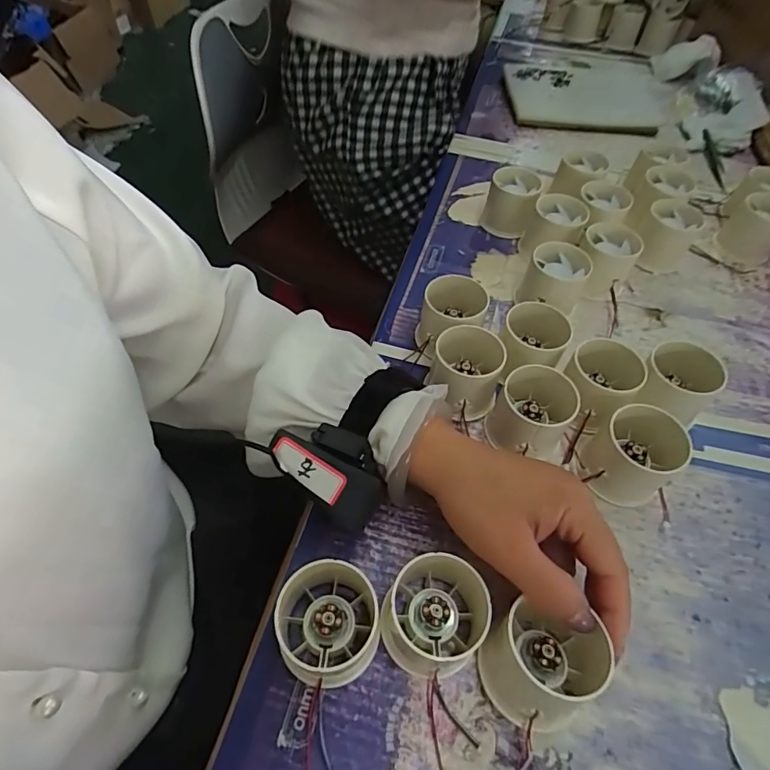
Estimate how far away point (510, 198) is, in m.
0.463
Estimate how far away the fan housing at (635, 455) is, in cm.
31.4
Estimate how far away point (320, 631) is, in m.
0.224
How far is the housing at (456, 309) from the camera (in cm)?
38.0
